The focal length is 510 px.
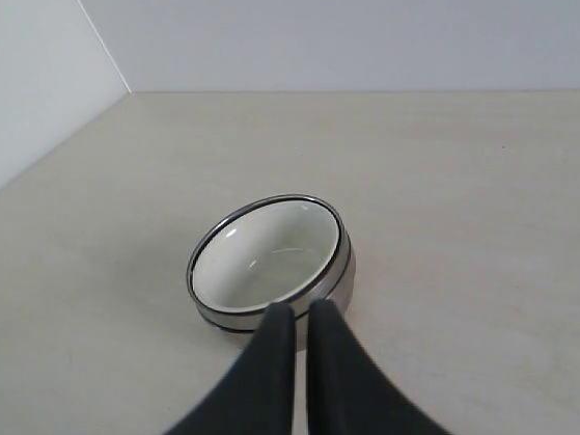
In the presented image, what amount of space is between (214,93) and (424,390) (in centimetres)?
71.7

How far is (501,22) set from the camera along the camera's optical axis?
574mm

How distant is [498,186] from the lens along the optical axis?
0.513 m

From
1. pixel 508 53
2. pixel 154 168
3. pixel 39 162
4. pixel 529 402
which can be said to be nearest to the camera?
pixel 529 402

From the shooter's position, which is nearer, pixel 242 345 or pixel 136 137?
pixel 242 345

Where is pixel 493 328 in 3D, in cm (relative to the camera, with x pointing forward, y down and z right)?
(39.7, 8.6, 15.7)

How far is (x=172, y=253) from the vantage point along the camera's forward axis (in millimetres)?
612

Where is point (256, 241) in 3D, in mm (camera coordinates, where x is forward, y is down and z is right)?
(492, 23, -32)

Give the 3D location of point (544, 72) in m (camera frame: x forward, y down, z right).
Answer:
(0.589, -0.169, 0.296)

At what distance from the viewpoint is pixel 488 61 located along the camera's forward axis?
2.022 ft

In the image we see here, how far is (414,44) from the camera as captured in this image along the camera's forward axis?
2.143 feet

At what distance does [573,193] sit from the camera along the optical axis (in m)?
0.472

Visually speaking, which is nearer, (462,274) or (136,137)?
(462,274)

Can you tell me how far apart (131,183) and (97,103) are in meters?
0.330

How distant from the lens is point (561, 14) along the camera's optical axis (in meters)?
0.535

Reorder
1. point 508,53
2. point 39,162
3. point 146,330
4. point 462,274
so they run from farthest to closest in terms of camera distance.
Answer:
point 39,162 → point 508,53 → point 146,330 → point 462,274

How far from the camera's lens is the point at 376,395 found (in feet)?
0.260

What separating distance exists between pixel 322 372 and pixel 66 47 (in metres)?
1.015

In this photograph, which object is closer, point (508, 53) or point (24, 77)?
point (508, 53)

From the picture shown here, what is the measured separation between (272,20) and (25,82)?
464 millimetres

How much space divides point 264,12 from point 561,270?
545 mm

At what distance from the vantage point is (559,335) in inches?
14.74
